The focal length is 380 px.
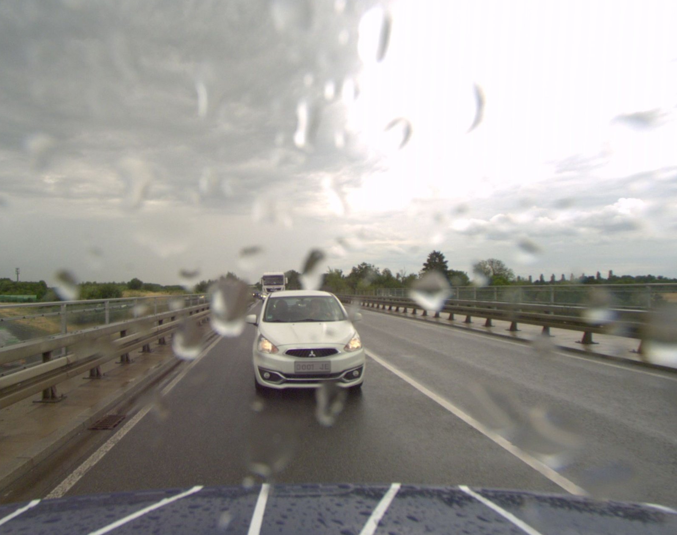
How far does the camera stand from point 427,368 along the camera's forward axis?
7.78m

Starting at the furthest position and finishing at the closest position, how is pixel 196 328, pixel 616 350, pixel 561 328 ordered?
pixel 196 328 → pixel 561 328 → pixel 616 350

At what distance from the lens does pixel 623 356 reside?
893 centimetres

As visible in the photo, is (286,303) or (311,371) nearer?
(311,371)

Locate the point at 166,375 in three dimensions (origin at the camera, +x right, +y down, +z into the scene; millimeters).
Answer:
(-3393, 2108, 6952)

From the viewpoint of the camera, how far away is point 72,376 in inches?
180

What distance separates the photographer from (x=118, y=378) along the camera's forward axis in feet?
20.3

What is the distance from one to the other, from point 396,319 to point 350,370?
13550mm

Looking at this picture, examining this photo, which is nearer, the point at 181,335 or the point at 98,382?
the point at 98,382

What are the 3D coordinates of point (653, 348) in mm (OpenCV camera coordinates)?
(5597, 1525, 8184)

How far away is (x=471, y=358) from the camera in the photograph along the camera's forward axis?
8.96 m

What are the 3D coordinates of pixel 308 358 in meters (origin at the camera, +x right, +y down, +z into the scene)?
(-0.46, 1.30, 5.44)

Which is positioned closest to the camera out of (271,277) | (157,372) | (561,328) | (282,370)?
(282,370)

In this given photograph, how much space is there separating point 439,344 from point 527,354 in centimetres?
207

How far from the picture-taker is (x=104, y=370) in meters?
5.40

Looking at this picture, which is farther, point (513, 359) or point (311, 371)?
point (513, 359)

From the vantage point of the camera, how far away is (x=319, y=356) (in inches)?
214

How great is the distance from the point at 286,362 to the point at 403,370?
3282 millimetres

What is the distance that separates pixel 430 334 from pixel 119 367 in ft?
31.4

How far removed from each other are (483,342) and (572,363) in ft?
10.2

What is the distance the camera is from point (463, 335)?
1276 cm

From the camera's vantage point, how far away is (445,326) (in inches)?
590

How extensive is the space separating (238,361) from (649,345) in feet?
25.7
